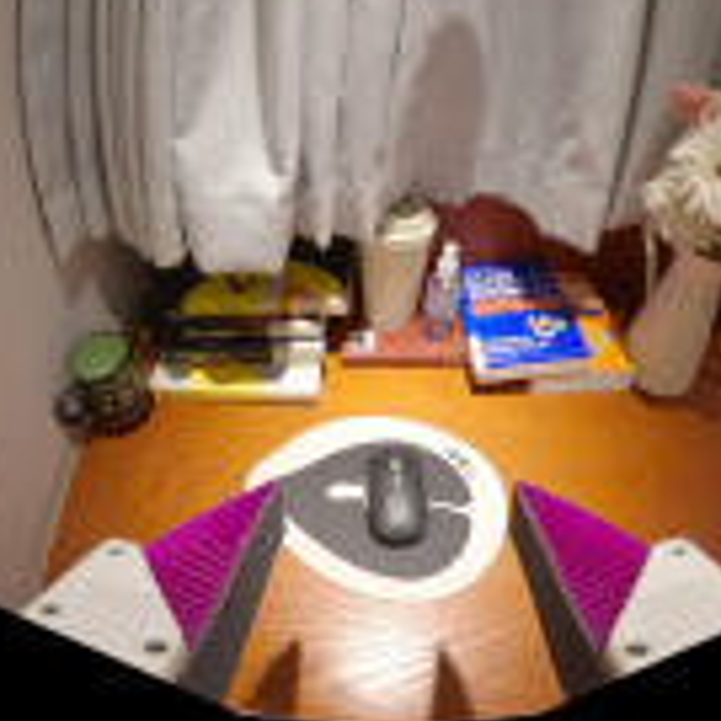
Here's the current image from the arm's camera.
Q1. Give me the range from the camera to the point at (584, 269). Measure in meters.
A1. 0.710m.

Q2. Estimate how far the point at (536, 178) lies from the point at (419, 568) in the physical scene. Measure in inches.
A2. 18.8in.

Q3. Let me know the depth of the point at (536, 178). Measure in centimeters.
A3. 53.0cm.

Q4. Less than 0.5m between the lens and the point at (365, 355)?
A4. No.

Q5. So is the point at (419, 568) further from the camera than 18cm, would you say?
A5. Yes.

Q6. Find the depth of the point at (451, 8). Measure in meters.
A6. 0.326m.

